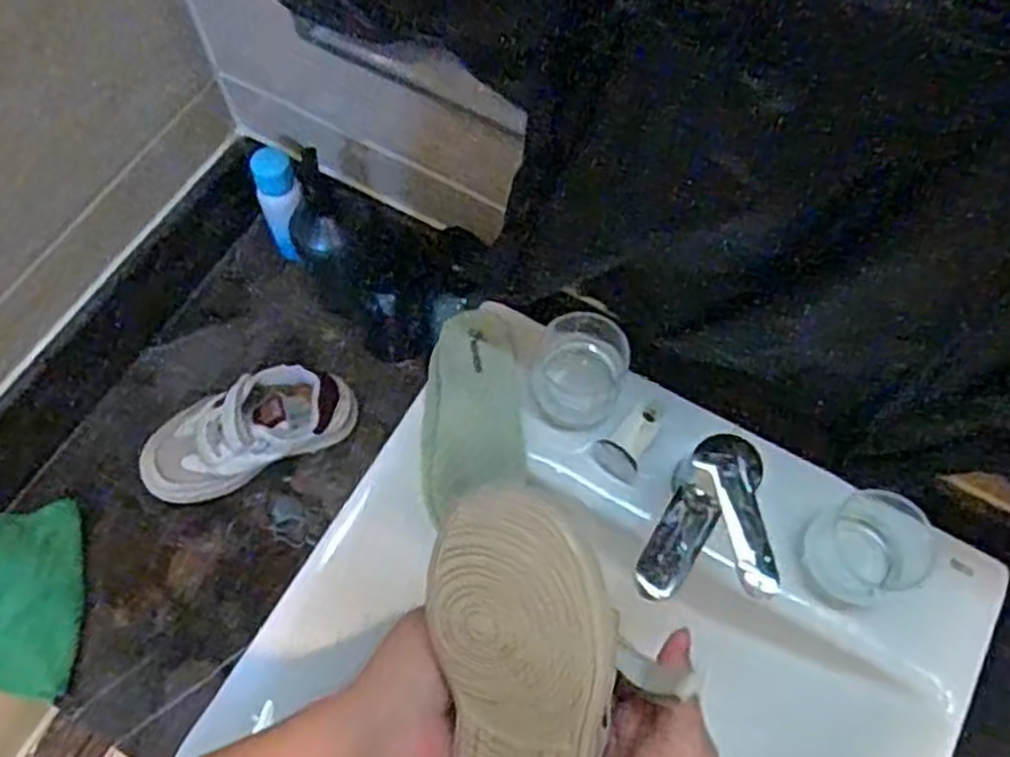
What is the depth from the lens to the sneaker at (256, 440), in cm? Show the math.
Opposite edges: (140, 479), (346, 383)
True size across the line of sight ≈ 21.0 cm
Size in the image = √((346 − 140)² + (479 − 383)²) = 227 px
Focal length ≈ 830 px
Depth = focal length × true size ÷ size in the image = 830 × 21.0 ÷ 227 = 76.8 cm
